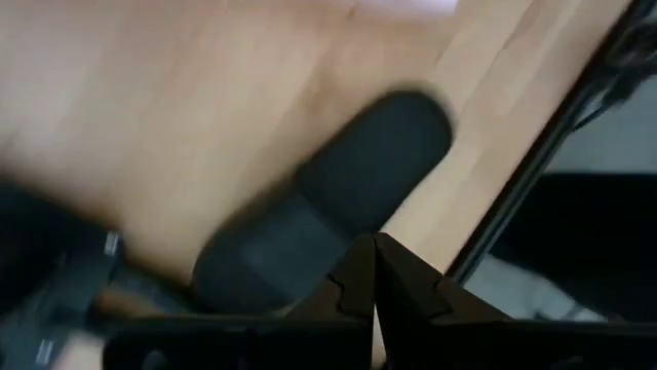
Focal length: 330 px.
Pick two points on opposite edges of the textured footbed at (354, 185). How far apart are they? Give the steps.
Physical size ~ 26.3 cm
Edge pixels: (212, 307), (443, 111)
Apparent size = sqrt((443 - 212)**2 + (307 - 111)**2) = 303 px
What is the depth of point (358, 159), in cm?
28.7
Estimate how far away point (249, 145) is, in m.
0.29
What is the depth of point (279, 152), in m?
0.30
